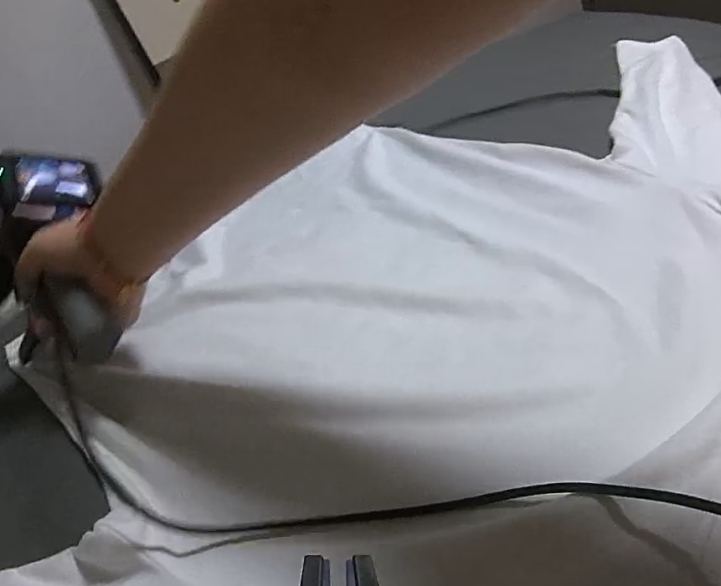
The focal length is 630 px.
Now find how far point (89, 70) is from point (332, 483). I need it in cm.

176.9 cm

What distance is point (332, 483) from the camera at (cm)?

It's 29.2 cm away.

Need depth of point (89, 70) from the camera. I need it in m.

Around 1.688 m.

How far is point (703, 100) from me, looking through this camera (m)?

Estimated at 0.576 m.

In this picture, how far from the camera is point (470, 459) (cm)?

27.8 cm from the camera.

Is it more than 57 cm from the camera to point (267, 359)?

no

